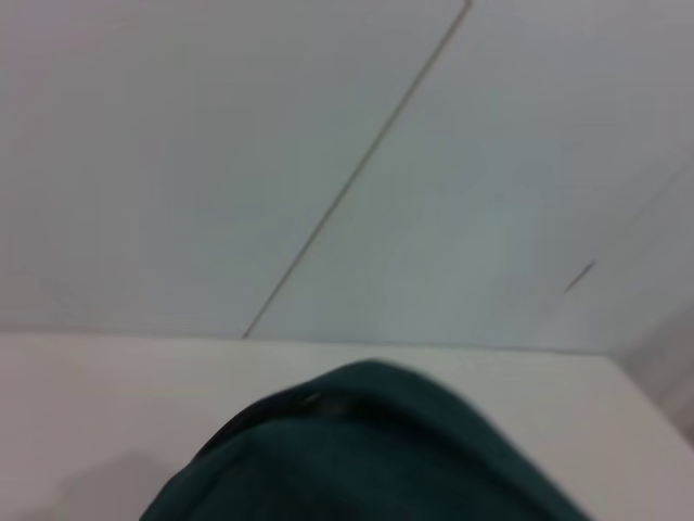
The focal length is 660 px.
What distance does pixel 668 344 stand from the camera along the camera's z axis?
0.996 meters

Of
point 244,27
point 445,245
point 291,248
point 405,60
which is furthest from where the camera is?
point 445,245

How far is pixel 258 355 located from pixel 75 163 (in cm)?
21.8

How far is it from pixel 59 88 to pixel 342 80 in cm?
14.8

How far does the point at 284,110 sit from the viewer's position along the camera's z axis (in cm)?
37.0

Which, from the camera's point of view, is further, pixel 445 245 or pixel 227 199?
pixel 445 245

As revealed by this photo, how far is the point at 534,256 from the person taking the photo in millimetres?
622

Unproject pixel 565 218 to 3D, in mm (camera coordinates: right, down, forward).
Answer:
(203, -41, 599)

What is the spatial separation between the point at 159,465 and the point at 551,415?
18.37 inches

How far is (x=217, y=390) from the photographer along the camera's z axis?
0.451 metres

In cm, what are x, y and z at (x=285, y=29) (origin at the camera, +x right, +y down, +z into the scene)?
(-2.7, -11.8, 33.5)

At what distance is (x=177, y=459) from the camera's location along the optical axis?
390 mm

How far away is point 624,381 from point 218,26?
79.4 centimetres

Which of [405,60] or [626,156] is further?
[626,156]

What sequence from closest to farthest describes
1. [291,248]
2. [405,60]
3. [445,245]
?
[405,60], [291,248], [445,245]

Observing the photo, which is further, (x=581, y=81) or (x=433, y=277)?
(x=433, y=277)

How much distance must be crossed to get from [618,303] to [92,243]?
2.080 feet

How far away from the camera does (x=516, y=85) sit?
442 millimetres

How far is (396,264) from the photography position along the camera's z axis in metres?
0.527

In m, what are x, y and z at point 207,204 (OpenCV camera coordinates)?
(-0.079, -0.035, 0.393)

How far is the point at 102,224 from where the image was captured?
0.370m

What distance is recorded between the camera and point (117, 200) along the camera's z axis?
0.363 m
